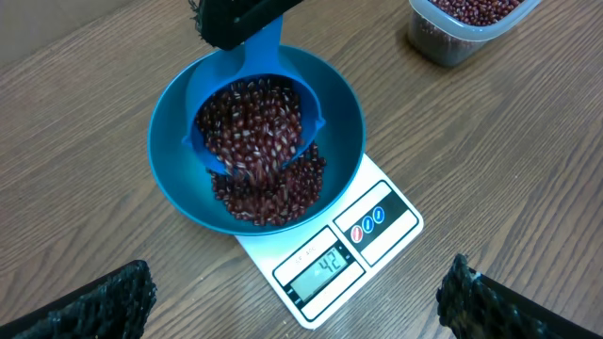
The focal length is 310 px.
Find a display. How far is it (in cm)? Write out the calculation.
Location: (313, 279)
Opposite edges: (297, 292), (341, 255)
Span in the image = sqrt((341 - 297)**2 + (292 - 255)**2) = 57 px
Actual span ~ 5.1 cm
Distance from the camera = focal length * actual span / span in the image = 310 * 5.1 / 57 = 27.7 cm
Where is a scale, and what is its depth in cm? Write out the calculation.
Location: (318, 259)
Opposite edges: (272, 286), (397, 189)
Span in the image = sqrt((397 - 272)**2 + (286 - 189)**2) = 158 px
Actual span ~ 15.0 cm
Distance from the camera = focal length * actual span / span in the image = 310 * 15.0 / 158 = 29.4 cm
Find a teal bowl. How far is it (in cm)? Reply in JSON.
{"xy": [183, 178], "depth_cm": 25.8}
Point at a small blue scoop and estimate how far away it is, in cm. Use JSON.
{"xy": [231, 66], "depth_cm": 15.7}
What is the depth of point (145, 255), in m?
0.30
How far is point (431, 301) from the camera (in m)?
0.28
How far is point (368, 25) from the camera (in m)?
0.41
